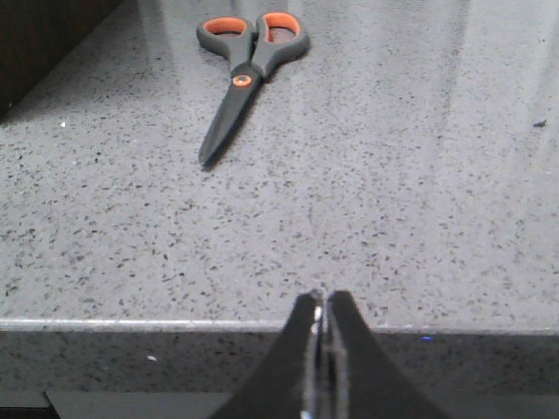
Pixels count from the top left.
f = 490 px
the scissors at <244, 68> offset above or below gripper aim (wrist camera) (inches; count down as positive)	-1.4
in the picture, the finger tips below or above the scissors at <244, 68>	below
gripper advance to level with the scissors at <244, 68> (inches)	8.4
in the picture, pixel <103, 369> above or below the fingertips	below
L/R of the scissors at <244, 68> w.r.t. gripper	left
